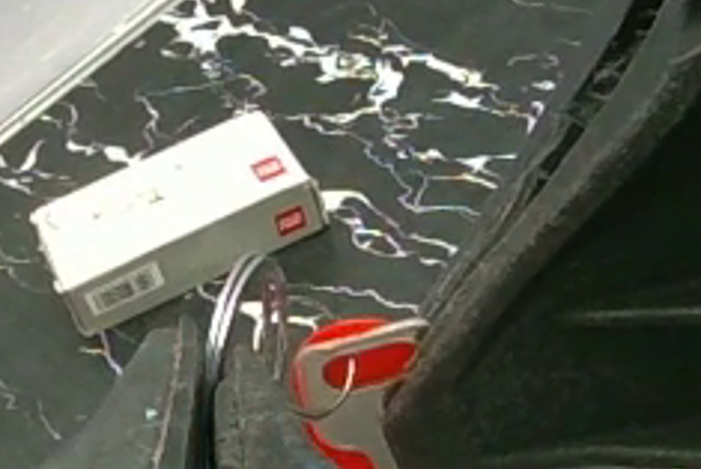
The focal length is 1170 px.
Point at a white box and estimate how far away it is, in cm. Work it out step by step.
Pixel: (165, 225)
Edge pixels: (54, 276), (298, 163)
Apparent size = sqrt((298 - 54)^2 + (276 - 163)^2) = 269 px
Physical size: about 11.0 cm
Depth = focal length * physical size / apparent size = 1170 * 11.0 / 269 = 47.8 cm
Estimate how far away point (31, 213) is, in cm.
56.1
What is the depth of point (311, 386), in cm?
16.9
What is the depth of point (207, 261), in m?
0.49
